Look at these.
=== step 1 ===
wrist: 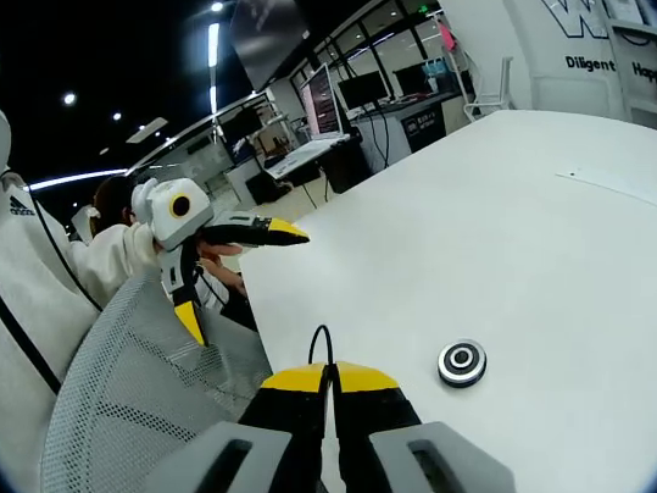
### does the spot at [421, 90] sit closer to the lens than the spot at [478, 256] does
No.

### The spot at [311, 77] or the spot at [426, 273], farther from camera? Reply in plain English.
Comparing how far the spot at [311, 77] and the spot at [426, 273] are from the camera, the farther is the spot at [311, 77].

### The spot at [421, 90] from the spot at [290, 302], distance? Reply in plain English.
The distance from the spot at [421, 90] to the spot at [290, 302] is 125.8 inches.

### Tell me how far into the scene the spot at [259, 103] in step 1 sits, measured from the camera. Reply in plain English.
The depth at the spot at [259, 103] in step 1 is 199.3 inches.

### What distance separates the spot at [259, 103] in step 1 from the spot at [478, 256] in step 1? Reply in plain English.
The straight-line distance between the spot at [259, 103] in step 1 and the spot at [478, 256] in step 1 is 238.0 inches.

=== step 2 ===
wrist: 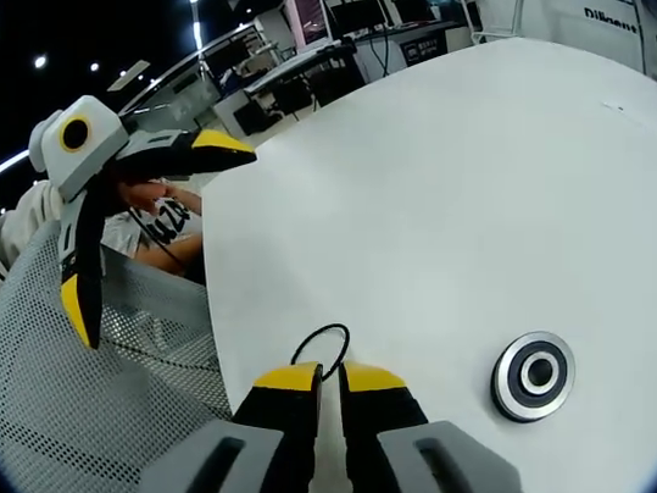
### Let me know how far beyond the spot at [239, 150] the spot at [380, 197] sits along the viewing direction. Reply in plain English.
Along the depth axis, the spot at [380, 197] lies beyond the spot at [239, 150] by 2.6 inches.

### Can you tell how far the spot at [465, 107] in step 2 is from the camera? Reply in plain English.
Measured from the camera, the spot at [465, 107] in step 2 is 10.6 inches away.

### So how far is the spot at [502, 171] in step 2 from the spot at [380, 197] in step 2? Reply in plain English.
Measured point to point, the spot at [502, 171] in step 2 and the spot at [380, 197] in step 2 are 4.5 inches apart.

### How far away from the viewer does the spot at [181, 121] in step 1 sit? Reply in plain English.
The picture puts the spot at [181, 121] in step 1 at a depth of 176.4 inches.

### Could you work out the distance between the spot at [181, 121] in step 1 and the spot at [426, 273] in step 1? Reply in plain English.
The spot at [426, 273] in step 1 lies at a distance from the spot at [181, 121] in step 1 of about 236.6 inches.

